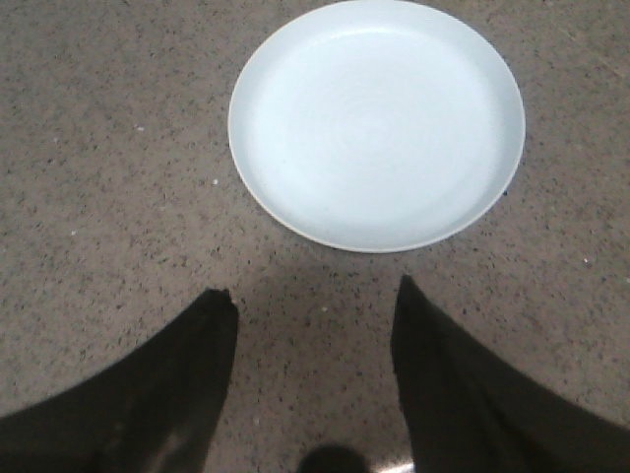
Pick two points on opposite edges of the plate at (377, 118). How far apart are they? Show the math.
Real size ≈ 18.2 cm
Edge pixels: (228, 126), (524, 126)
Apparent size = 524 - 228 = 296 px
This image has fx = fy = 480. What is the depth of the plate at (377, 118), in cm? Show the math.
Distance from the camera = focal length × real size / apparent size = 480 × 18.2 / 296 = 29.5 cm
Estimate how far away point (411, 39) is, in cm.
33.5
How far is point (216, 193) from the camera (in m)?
0.311
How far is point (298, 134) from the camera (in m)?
0.317
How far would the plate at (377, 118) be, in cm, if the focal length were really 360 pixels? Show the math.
Distance from the camera = focal length × real size / apparent size = 360 × 18.2 / 296 = 22.1 cm
